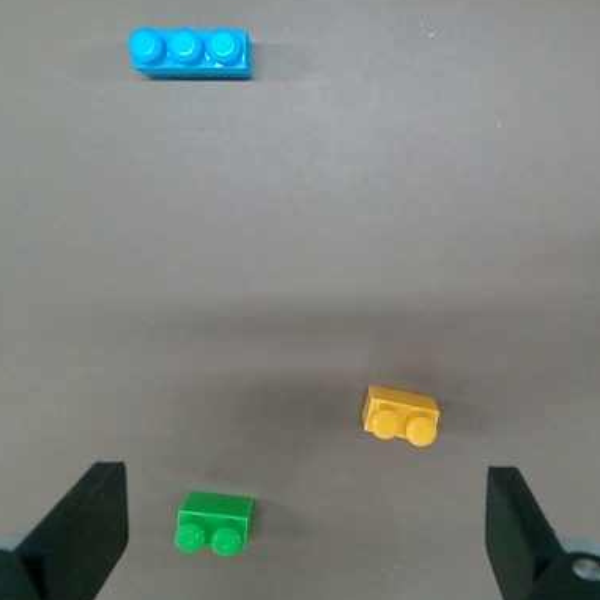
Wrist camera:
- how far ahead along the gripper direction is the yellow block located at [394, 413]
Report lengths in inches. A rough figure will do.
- Looks like 14 in.
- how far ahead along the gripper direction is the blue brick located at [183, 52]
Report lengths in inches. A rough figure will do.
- Looks like 13 in.
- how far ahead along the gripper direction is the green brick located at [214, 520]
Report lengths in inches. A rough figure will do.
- Looks like 14 in.
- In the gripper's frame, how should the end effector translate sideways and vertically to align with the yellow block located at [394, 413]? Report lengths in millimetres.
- Move the gripper 50 mm right and 113 mm down.
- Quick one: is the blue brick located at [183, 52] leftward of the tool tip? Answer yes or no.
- yes
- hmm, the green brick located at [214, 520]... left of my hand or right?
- Left for the green brick located at [214, 520].
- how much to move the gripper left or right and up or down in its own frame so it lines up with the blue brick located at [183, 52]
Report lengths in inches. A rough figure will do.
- The sideways and vertical offset from the gripper's axis to the blue brick located at [183, 52] is 5 in left and 7 in up.
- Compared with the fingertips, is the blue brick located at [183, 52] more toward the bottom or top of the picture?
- The blue brick located at [183, 52] is closer to the top edge than the fingertips.
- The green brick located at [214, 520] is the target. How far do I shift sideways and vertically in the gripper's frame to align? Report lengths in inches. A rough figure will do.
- The in-plane displacement from the gripper axis to the green brick located at [214, 520] amounts to 4 in left and 8 in down.
